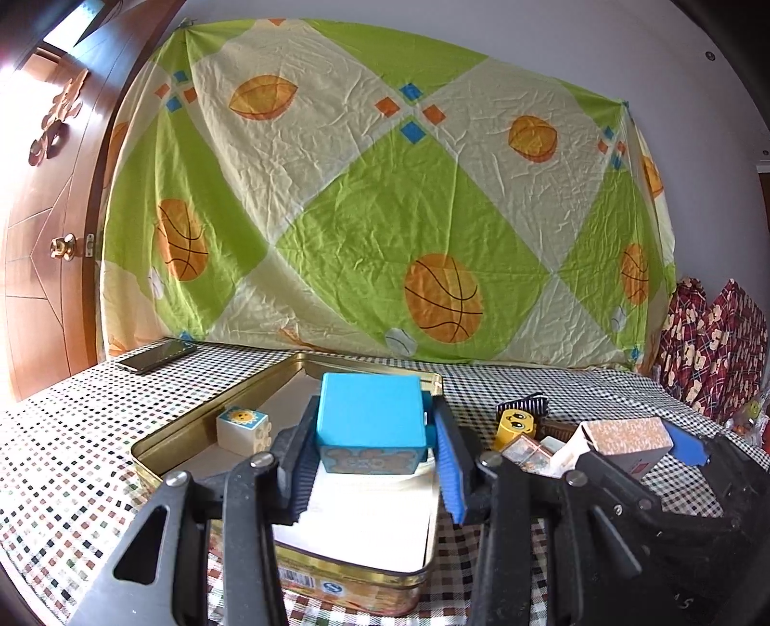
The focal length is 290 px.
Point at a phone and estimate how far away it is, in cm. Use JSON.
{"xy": [140, 364], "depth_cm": 35.4}
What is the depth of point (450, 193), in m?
0.478
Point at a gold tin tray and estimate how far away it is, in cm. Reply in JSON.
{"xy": [188, 437], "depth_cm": 19.0}
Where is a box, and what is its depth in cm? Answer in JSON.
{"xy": [616, 440], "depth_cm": 10.8}
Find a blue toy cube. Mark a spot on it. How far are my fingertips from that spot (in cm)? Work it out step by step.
Where the fingertips would meet: at (376, 405), depth: about 13.1 cm
Blue toy cube: at (370, 429), depth: about 9.5 cm
Forward = object depth - fingertip depth = 9.5 - 13.1 = -3.6 cm
Right of the fingertips: about -0.2 cm
Down from the fingertips: about -0.1 cm
Straight-line distance = sqrt(forward^2 + right^2 + down^2) = sqrt((-3.6)^2 + (-0.2)^2 + (-0.1)^2) = 3.6 cm
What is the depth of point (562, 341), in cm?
55.1
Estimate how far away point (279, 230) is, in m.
0.480
